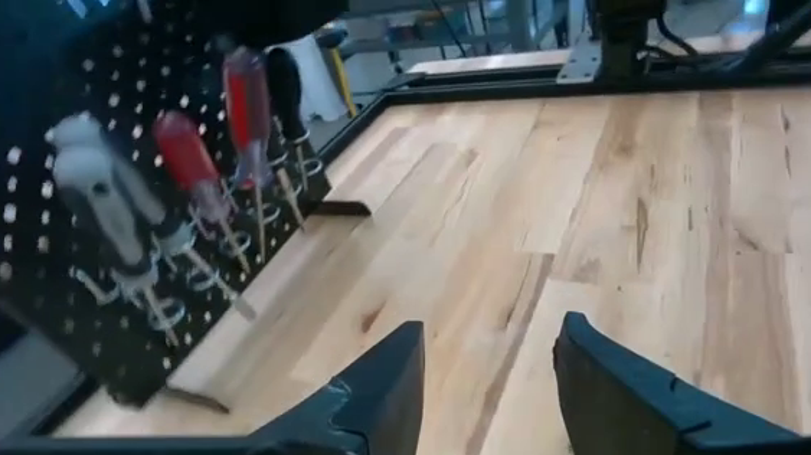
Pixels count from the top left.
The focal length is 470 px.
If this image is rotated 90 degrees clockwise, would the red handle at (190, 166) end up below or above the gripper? above
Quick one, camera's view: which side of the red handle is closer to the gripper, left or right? right
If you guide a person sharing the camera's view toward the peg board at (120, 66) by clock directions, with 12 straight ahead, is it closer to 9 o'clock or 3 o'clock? 9 o'clock
